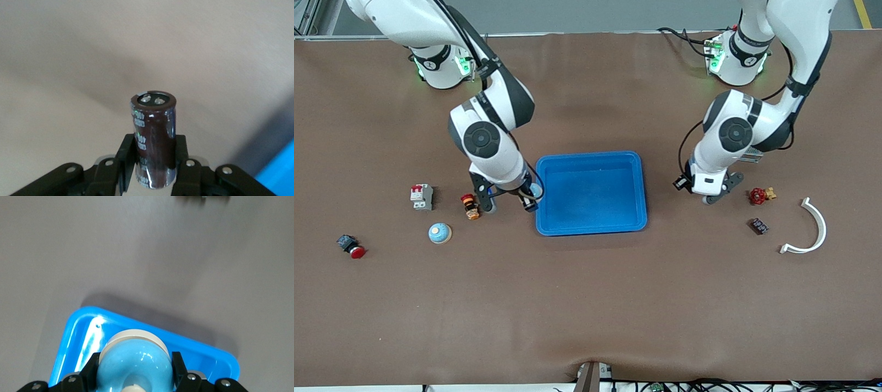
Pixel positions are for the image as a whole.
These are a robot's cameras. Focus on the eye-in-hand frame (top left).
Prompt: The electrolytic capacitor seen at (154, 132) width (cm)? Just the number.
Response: 2.6

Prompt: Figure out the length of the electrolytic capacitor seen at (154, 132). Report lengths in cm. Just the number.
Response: 6.5

